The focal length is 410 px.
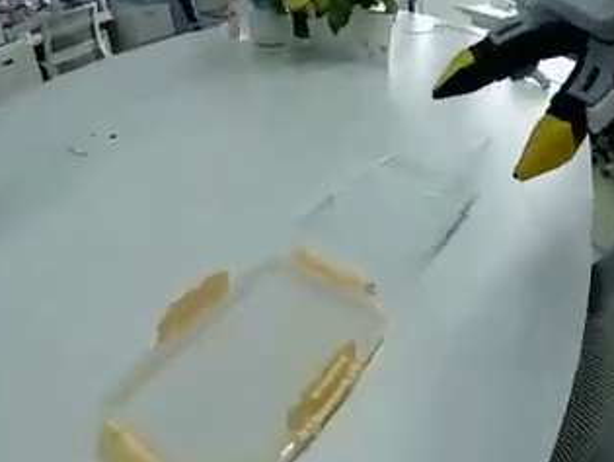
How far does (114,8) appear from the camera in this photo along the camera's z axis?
7.775 feet

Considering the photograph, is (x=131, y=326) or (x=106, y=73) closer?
(x=131, y=326)

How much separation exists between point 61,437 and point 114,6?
9.807ft

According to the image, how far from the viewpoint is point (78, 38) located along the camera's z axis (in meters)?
2.617

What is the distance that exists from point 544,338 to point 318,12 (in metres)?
0.731

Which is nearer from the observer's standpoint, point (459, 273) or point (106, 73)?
point (459, 273)

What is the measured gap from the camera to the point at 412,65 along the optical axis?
2.850 feet

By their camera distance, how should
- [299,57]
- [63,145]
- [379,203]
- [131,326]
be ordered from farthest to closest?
1. [299,57]
2. [63,145]
3. [379,203]
4. [131,326]

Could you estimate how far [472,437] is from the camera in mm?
209

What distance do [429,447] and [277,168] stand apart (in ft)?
1.043

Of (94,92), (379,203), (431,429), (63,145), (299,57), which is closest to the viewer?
(431,429)

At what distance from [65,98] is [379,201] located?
711mm

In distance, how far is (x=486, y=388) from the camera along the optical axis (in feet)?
0.772

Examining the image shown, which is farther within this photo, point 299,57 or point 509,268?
point 299,57

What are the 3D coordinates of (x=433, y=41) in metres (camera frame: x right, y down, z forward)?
(0.431, -0.591, 1.167)

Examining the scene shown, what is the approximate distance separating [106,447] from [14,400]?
0.084 m

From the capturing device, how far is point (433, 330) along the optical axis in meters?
0.273

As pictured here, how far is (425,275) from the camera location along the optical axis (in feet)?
1.036

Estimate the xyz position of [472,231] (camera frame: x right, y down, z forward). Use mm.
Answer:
(158, -5, 368)

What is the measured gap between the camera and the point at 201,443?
0.647 ft

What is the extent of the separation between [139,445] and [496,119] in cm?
67.2

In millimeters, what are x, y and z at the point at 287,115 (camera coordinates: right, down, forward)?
(-21, -162, 572)

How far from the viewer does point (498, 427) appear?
0.700ft
